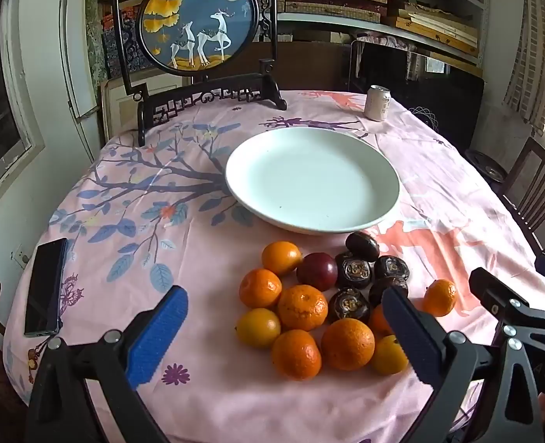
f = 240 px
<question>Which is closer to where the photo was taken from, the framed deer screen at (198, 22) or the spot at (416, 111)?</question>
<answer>the framed deer screen at (198, 22)</answer>
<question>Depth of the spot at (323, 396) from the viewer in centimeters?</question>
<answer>15.8 cm</answer>
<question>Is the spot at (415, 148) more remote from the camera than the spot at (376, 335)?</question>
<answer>yes</answer>
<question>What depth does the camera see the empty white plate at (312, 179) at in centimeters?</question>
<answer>35.6 cm</answer>
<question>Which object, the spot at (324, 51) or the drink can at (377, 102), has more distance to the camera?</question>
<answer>the spot at (324, 51)</answer>
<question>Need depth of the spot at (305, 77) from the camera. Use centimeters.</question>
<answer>111.5 cm</answer>
